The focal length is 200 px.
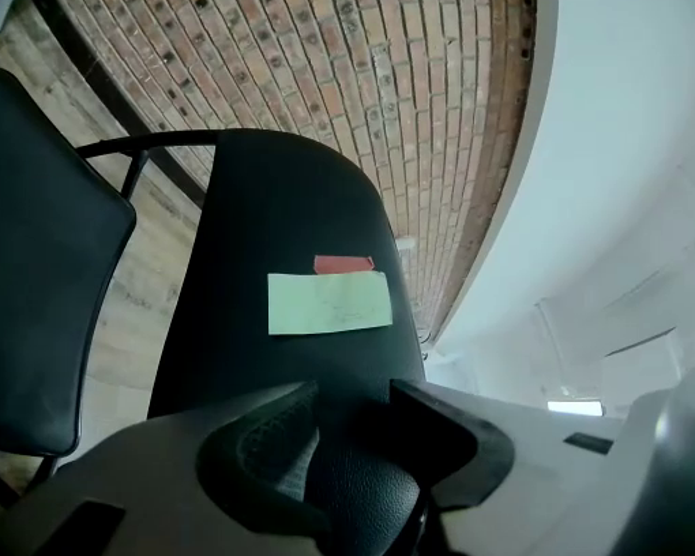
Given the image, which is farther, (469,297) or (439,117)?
(469,297)

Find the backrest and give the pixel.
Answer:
[274, 222]

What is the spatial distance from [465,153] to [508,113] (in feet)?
0.77

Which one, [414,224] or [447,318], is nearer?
[414,224]

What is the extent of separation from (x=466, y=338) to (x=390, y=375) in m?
3.78

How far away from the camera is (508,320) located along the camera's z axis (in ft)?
8.37

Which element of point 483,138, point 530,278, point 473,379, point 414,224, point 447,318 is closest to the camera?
point 483,138

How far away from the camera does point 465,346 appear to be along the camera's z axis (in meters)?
3.40

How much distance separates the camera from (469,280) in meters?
1.45

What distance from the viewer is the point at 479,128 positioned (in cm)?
59.0

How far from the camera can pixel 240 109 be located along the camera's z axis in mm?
503

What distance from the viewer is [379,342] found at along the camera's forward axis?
11.1cm

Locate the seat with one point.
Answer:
(2, 265)

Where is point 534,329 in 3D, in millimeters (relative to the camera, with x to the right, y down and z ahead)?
(2600, 706, 2204)

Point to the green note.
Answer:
[327, 303]

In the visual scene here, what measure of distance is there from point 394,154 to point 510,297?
1.91 meters

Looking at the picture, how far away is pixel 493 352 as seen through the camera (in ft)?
10.00

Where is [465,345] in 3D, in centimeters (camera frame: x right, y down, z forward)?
(213.7, 122.8, 331.6)

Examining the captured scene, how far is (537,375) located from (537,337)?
0.61 meters

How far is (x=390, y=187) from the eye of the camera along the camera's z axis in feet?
2.71
